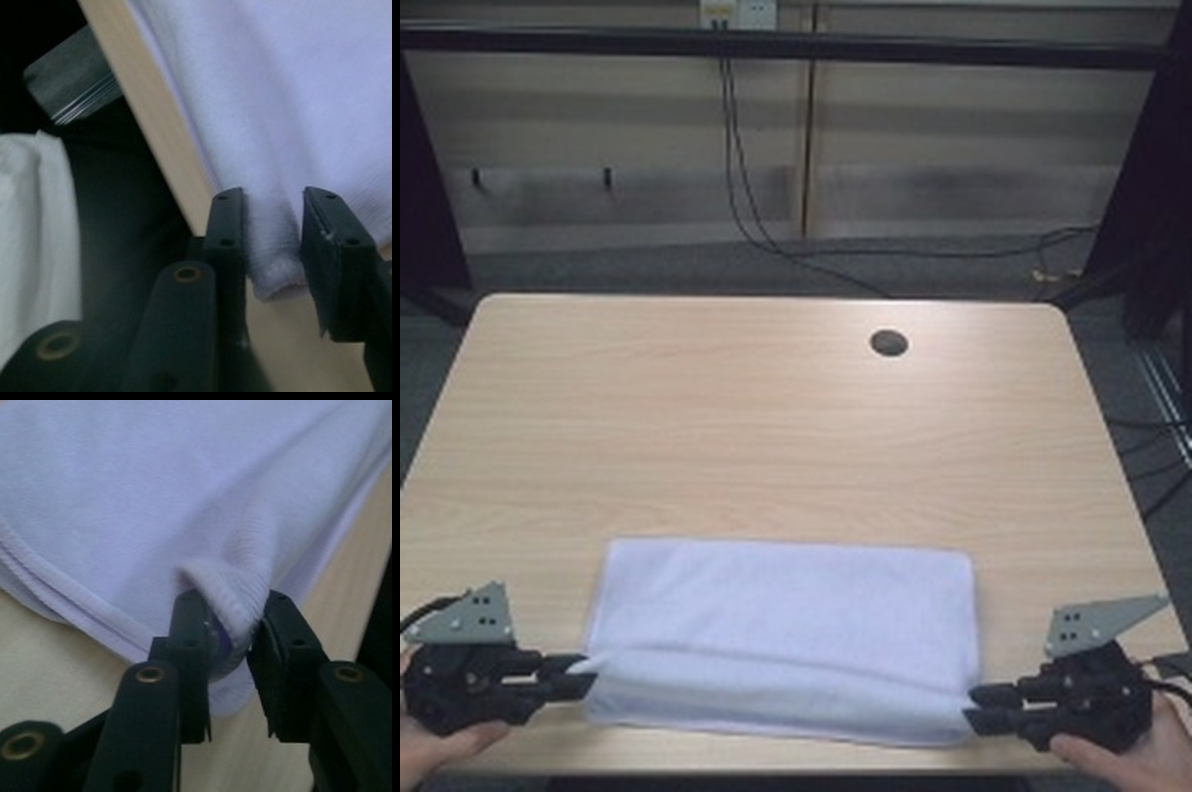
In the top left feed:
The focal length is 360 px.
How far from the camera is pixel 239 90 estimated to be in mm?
162

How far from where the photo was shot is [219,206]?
9.9 centimetres

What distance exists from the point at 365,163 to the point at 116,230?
18.0cm

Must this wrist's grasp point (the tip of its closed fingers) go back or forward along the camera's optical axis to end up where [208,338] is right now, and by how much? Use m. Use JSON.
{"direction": "back", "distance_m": 0.056}

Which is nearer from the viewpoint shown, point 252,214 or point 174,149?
point 252,214

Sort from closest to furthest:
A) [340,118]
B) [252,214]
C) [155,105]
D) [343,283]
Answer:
[343,283] < [252,214] < [340,118] < [155,105]

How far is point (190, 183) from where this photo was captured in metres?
0.188

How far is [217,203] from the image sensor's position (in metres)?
0.102

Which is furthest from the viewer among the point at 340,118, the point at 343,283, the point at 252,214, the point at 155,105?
the point at 155,105

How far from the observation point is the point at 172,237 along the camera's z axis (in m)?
0.254

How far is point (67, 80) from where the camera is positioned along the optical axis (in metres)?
1.622

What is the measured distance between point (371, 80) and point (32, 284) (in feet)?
0.757

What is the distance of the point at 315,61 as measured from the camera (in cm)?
17.5

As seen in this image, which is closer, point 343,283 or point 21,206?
point 343,283

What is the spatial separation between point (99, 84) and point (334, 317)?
1587 mm

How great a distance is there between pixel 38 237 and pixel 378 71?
23.5 cm

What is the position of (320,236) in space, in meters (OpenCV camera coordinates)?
(0.031, 0.010, 0.083)

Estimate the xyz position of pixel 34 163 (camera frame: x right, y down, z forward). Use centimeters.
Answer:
(-12.9, -2.6, 30.6)

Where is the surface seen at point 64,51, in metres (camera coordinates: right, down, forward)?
(-0.607, -0.678, 1.748)

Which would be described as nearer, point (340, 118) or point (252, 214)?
point (252, 214)

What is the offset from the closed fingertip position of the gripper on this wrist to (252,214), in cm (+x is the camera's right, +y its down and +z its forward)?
(-0.5, -0.2, 0.7)

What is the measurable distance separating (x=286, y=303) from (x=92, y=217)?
0.174 meters

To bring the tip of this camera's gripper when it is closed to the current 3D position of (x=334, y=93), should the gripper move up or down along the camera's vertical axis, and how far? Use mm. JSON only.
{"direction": "up", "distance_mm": 58}

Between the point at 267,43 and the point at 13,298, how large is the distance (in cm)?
21.1

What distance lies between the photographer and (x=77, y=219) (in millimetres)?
267

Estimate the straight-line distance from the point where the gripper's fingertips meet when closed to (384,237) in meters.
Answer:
0.042

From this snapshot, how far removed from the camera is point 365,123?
0.152 metres
